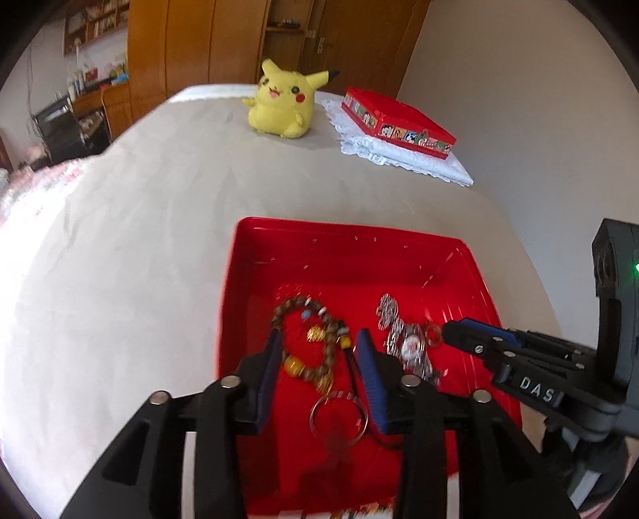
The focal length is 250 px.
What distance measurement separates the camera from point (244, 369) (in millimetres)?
86

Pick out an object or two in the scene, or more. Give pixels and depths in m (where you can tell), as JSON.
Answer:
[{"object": "brown bead bracelet", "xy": [303, 315]}, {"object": "metal key ring", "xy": [338, 413]}, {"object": "red cartoon-printed box", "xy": [393, 119], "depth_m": 0.431}, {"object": "red tray", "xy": [347, 255], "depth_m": 0.258}, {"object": "white lace cloth", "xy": [419, 159]}, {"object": "silver chain", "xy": [395, 327]}]

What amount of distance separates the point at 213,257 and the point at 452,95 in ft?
6.042

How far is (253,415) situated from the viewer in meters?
0.065

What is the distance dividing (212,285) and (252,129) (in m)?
0.380

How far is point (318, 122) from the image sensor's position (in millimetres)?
522

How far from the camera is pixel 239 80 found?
4.386 feet

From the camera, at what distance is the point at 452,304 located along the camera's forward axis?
26.8cm

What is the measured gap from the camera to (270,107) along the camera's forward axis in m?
0.369

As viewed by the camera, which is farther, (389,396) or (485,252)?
(485,252)

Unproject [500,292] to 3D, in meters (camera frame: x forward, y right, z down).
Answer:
(0.319, 0.293, 0.034)

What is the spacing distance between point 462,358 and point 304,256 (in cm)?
21.6

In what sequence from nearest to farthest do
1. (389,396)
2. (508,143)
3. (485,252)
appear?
1. (389,396)
2. (485,252)
3. (508,143)

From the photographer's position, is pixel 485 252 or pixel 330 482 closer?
pixel 330 482

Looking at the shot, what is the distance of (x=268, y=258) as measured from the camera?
249 millimetres

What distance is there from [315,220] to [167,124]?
467 millimetres

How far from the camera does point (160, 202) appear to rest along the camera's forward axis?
28.1 cm

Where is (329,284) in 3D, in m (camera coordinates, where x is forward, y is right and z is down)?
(0.264, 0.010, 0.013)
